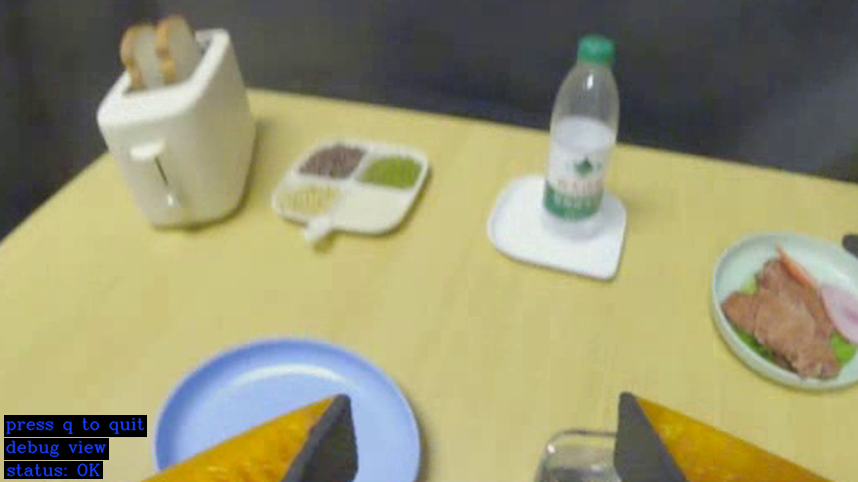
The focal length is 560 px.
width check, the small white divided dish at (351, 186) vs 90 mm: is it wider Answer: Yes.
